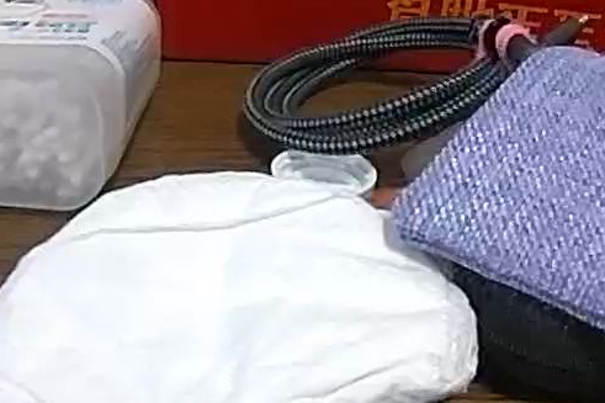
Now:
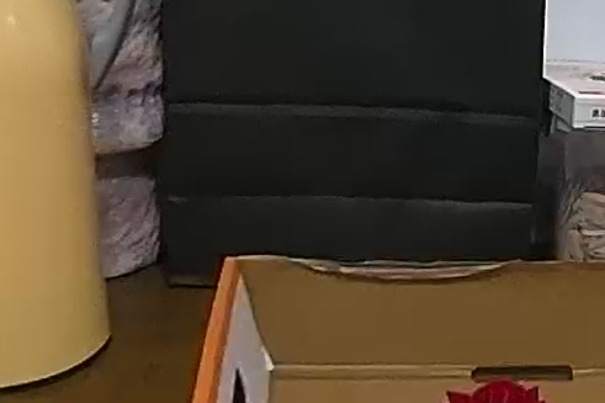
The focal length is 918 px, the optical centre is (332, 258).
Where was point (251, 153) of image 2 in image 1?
out of view
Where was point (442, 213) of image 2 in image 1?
out of view
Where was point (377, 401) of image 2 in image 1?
out of view
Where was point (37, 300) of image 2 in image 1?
out of view
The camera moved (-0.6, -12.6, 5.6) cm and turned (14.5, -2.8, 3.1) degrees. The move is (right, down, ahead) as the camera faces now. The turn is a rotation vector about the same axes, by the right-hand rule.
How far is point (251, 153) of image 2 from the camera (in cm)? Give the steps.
Match in image 1: out of view, so can't triangulate
Estimated depth ≈ 61.2 cm
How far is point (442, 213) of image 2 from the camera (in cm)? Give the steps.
Match in image 1: out of view, so can't triangulate
Estimated depth ≈ 62.1 cm
